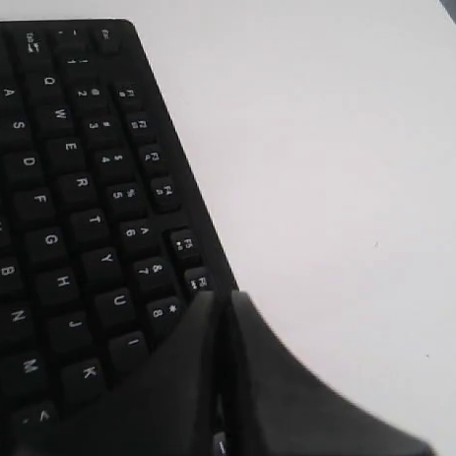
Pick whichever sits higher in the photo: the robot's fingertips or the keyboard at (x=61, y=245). the keyboard at (x=61, y=245)
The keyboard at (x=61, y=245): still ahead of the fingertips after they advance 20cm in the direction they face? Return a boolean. false
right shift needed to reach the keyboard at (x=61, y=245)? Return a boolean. false
